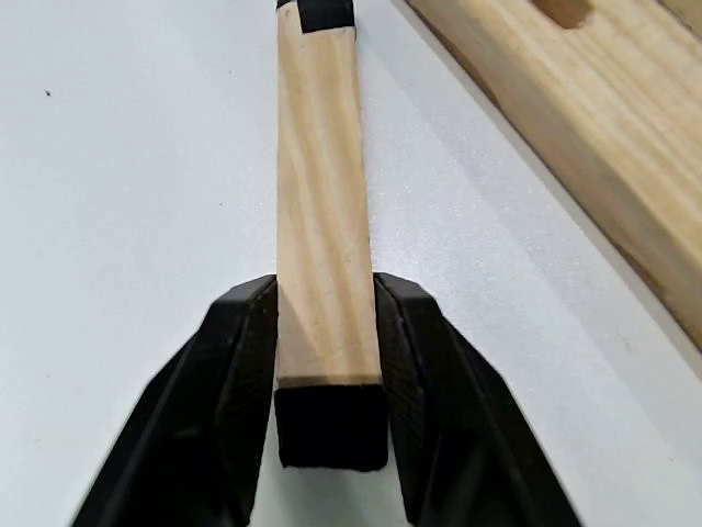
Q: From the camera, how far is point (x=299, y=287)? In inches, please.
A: 4 inches from the camera.
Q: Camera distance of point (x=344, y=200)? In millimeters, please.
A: Estimated at 99 millimeters.
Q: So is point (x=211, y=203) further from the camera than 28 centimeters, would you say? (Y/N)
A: N
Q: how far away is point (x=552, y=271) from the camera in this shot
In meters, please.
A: The camera is 0.10 meters from point (x=552, y=271).
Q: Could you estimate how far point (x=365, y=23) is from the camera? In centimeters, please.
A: Point (x=365, y=23) sits about 13 centimeters away.
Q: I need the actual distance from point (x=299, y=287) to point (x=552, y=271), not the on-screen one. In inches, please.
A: Close to 3 inches.
